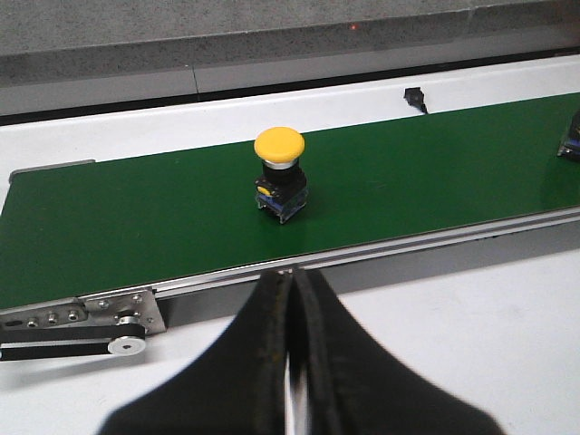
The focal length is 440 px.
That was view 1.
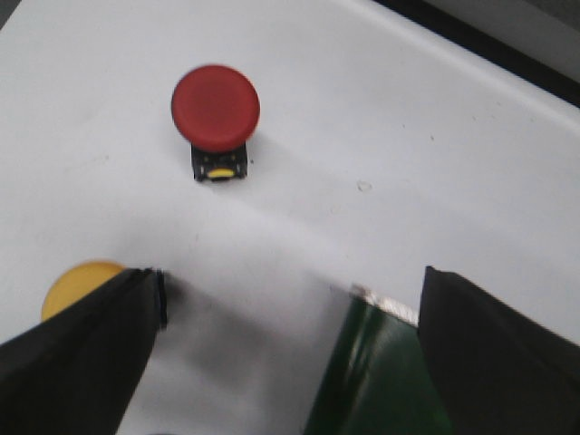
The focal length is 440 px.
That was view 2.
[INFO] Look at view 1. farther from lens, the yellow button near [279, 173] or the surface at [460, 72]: the surface at [460, 72]
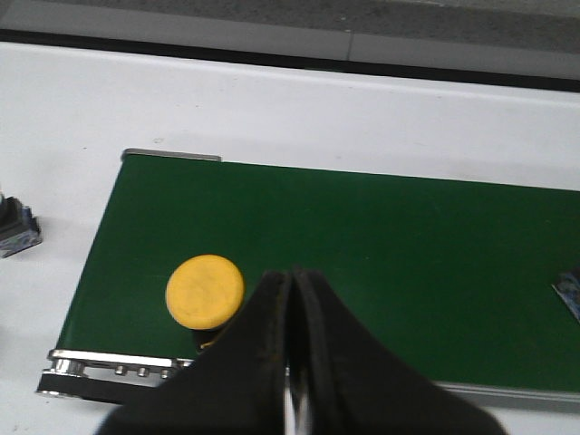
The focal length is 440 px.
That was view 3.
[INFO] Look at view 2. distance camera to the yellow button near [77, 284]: 0.172 m
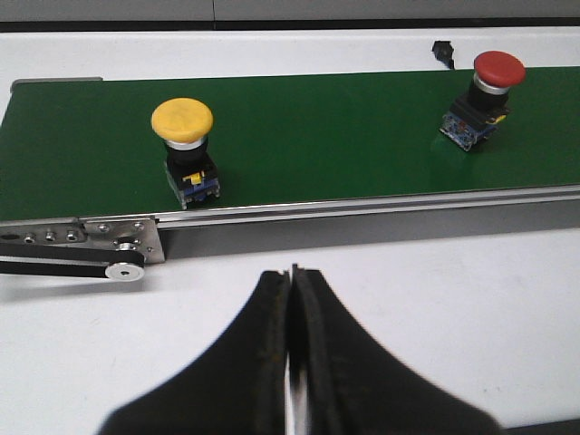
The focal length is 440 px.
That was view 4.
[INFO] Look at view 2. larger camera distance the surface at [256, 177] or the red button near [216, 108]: the surface at [256, 177]
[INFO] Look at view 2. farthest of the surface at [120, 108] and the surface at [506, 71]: the surface at [506, 71]
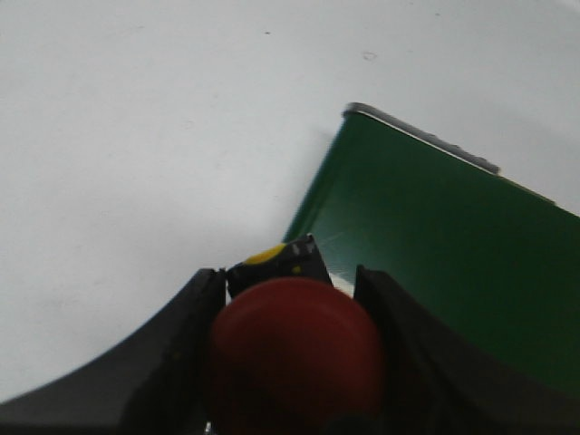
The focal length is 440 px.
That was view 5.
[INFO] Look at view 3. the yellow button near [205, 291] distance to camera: 0.232 m
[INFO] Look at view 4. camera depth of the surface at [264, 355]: 0.075 m
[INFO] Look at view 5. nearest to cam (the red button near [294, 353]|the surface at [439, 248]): the red button near [294, 353]
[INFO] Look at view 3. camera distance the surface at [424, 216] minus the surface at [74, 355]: 0.052 m
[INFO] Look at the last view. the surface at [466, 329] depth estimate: 0.206 m
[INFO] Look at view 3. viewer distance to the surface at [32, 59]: 0.497 m
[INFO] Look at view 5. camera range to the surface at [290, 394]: 0.091 m
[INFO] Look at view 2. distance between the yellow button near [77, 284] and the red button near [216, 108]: 0.090 m
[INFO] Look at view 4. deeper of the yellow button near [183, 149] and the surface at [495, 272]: the surface at [495, 272]
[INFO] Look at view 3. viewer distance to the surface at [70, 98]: 0.469 m
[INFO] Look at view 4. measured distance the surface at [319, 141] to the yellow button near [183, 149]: 0.131 m
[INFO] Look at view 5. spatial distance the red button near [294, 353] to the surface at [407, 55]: 0.258 m
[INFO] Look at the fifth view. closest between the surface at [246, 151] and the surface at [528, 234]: the surface at [528, 234]
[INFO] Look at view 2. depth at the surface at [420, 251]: 0.270 m
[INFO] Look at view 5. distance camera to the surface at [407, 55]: 0.302 m
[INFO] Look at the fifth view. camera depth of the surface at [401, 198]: 0.213 m
